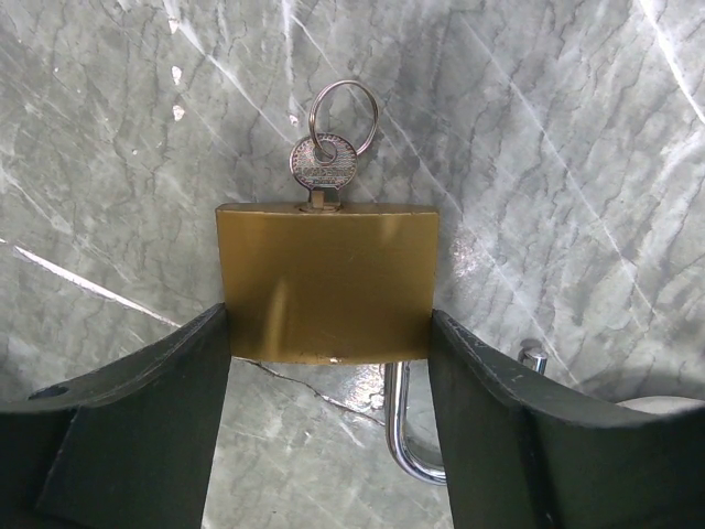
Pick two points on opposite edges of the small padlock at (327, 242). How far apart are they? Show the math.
Real span ~ 8.5 cm
Edges: (327, 87), (327, 363)
Apparent span = 363 - 87 = 276 px
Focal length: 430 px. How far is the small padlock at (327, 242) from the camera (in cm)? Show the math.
Distance from the camera = focal length * real span / apparent span = 430 * 8.5 / 276 = 13.2 cm
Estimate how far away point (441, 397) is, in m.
0.12
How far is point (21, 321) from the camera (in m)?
0.16
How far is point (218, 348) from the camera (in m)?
0.12
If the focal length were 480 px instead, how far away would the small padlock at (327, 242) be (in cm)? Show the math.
Distance from the camera = focal length * real span / apparent span = 480 * 8.5 / 276 = 14.8 cm
